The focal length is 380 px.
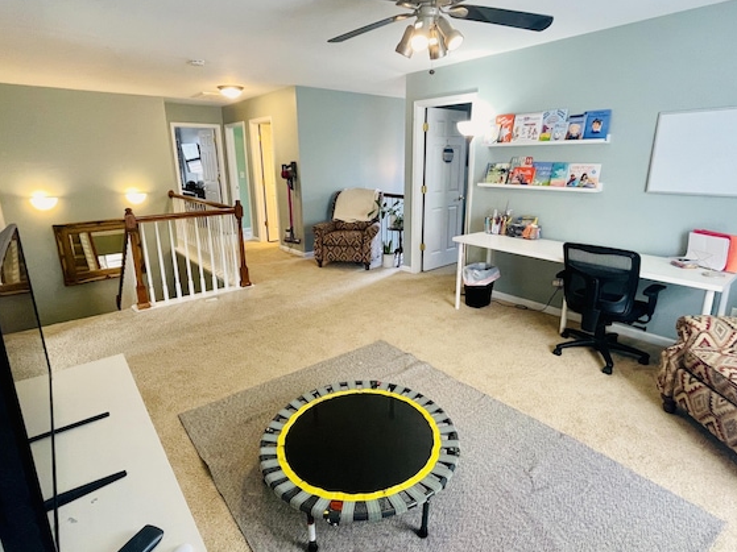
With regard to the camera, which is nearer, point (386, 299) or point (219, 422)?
point (219, 422)

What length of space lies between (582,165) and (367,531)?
3.14m

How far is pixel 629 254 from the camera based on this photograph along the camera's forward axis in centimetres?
240

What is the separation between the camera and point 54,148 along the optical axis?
16.2 ft

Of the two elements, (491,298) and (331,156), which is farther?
(331,156)

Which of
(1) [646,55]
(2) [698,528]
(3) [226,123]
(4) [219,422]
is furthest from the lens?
(3) [226,123]

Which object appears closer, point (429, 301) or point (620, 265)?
point (620, 265)

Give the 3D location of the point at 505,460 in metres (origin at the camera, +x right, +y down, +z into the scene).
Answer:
(0.68, 0.90, 1.91)

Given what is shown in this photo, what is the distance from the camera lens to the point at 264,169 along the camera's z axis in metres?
6.61

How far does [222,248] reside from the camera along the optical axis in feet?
13.8

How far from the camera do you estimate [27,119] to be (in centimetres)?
470

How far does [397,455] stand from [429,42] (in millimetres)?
2084

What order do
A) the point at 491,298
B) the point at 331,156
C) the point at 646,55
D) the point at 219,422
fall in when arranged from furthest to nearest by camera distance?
the point at 331,156, the point at 491,298, the point at 646,55, the point at 219,422

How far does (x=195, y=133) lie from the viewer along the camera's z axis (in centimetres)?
898

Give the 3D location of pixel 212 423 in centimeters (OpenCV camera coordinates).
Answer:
(-86, 82, 219)

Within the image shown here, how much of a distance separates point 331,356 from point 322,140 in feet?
12.1

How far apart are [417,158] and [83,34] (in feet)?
10.8

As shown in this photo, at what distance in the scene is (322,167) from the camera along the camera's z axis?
18.4 ft

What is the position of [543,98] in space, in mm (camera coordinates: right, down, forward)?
(1578, -1602, 3346)

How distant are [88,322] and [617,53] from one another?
4974 millimetres

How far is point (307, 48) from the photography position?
10.8ft

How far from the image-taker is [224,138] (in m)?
7.05

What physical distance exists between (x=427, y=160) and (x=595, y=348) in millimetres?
2822
